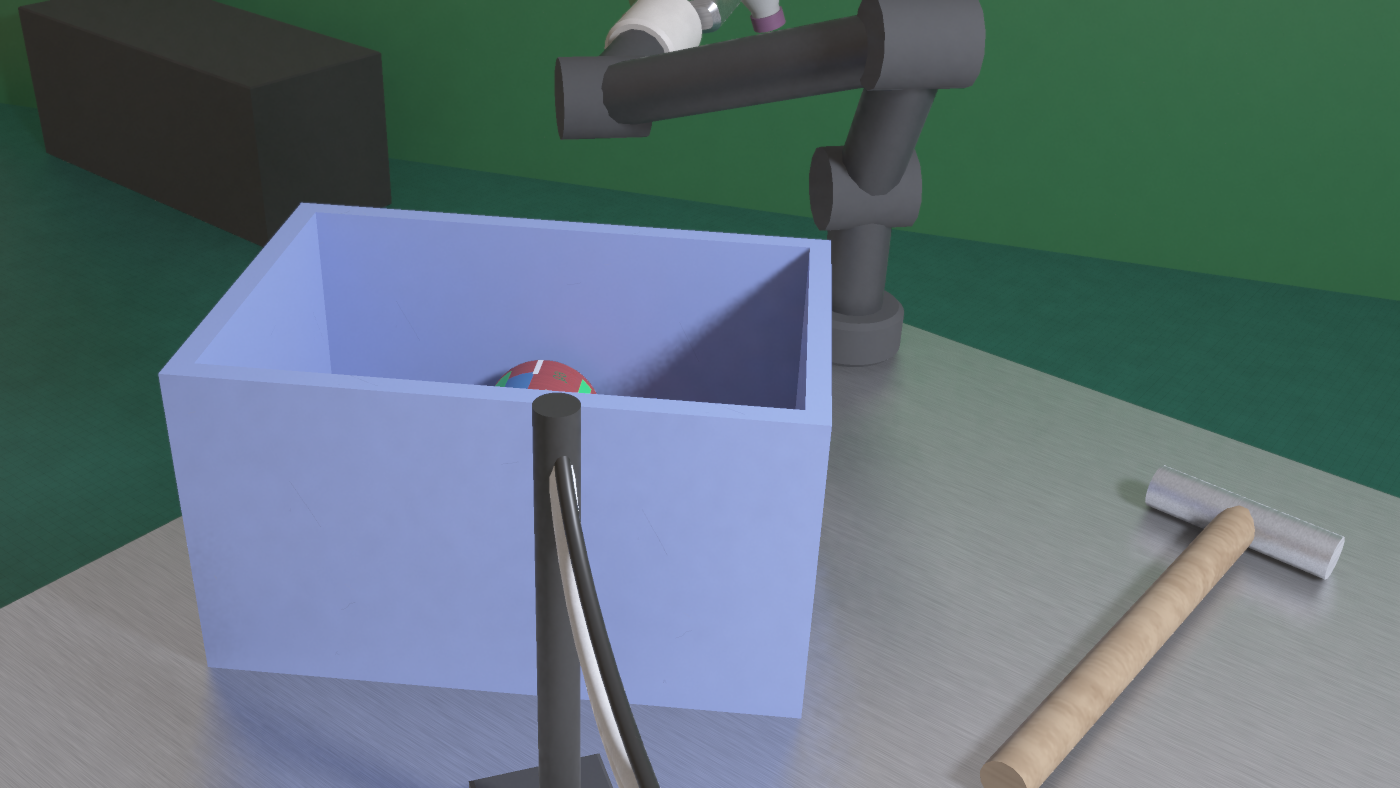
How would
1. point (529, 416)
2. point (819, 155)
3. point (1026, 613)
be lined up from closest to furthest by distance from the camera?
point (529, 416), point (1026, 613), point (819, 155)

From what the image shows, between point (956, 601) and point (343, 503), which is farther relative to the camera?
point (956, 601)

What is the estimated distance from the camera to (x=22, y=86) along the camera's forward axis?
3.964m

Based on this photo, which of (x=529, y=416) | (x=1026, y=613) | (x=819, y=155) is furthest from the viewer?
(x=819, y=155)

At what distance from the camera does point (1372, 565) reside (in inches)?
33.06

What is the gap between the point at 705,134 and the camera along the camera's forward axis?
3515mm

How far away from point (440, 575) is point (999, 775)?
277mm

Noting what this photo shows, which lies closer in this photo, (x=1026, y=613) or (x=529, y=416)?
(x=529, y=416)

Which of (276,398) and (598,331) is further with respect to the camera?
(598,331)

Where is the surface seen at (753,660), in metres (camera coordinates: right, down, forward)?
(0.026, 0.129, 0.691)

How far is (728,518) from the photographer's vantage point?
2.133ft

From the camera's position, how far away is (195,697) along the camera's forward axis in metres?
0.701

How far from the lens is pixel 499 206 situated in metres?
3.525

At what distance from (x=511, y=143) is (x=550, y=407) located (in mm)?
3253

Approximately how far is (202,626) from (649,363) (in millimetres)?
282

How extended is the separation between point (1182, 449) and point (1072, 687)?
302 millimetres

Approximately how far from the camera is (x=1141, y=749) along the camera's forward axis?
69.8 cm

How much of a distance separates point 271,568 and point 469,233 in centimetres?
22.0

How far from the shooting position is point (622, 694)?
1.552 ft

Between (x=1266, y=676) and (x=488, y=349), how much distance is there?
46.3 cm

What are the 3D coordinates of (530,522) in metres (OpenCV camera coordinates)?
(-0.078, 0.059, 0.660)

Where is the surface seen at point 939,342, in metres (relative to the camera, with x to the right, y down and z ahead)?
(0.178, -0.038, 1.061)

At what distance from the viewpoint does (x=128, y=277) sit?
3.098m
